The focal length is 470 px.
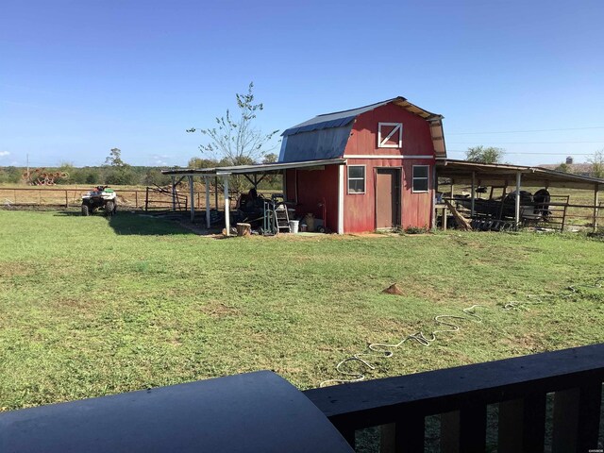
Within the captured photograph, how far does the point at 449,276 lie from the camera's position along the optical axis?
8.80 m

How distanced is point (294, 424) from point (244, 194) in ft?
60.8

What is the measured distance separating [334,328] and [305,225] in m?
10.9

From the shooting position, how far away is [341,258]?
1078 centimetres

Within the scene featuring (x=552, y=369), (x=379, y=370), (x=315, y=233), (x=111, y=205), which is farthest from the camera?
(x=111, y=205)

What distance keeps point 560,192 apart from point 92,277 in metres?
44.9

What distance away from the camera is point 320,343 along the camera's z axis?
506cm

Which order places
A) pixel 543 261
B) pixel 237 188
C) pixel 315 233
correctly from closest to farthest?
pixel 543 261 < pixel 315 233 < pixel 237 188

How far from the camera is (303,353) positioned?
475 centimetres

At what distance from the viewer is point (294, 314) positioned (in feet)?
20.0

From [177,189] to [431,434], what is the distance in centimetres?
3534

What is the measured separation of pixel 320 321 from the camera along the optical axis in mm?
5820

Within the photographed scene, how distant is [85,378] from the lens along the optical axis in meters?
4.12

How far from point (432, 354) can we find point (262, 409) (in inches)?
162

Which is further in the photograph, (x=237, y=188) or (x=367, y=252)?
(x=237, y=188)

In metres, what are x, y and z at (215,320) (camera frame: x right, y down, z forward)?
(-1.08, 1.17, 5.86)

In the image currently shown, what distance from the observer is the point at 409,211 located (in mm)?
16672

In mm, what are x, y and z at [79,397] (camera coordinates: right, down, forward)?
(-1790, 1379, 3770)

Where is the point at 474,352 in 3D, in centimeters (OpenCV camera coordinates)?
(179, 131, 486)

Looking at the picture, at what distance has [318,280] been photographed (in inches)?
323

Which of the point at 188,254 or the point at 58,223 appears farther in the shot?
the point at 58,223

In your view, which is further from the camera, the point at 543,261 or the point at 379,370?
the point at 543,261

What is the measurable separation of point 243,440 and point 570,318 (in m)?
6.33
